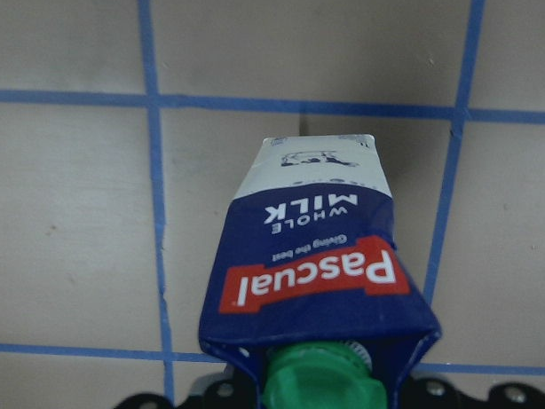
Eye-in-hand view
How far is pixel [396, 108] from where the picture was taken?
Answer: Somewhere near 31.4 cm.
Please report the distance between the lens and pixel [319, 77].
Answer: The camera is 30.8 cm from pixel [319, 77].
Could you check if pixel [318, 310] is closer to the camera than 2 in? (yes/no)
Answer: no
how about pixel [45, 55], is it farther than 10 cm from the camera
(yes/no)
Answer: yes
